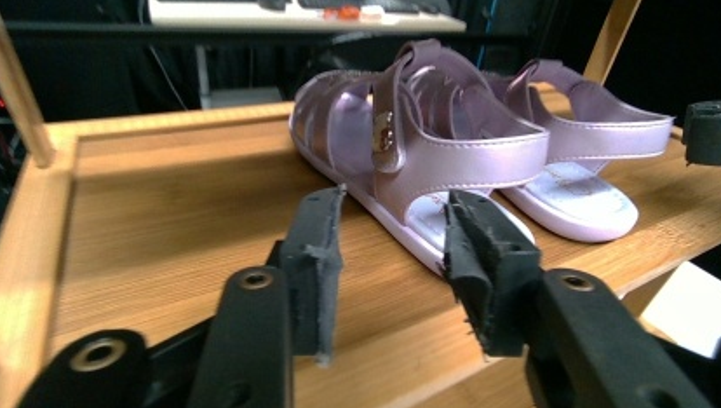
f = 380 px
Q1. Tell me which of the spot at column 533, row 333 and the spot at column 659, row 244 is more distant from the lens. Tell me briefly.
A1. The spot at column 659, row 244 is farther.

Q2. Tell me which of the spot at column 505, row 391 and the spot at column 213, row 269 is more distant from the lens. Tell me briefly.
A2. The spot at column 505, row 391 is farther.

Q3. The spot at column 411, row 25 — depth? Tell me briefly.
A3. I'd estimate 1.243 m.

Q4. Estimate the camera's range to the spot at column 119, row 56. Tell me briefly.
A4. About 1.235 m from the camera.

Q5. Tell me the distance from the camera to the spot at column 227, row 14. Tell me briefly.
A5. The spot at column 227, row 14 sits about 1.092 m away.

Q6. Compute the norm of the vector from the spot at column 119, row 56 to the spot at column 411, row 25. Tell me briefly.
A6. About 0.969 m, straight-line.

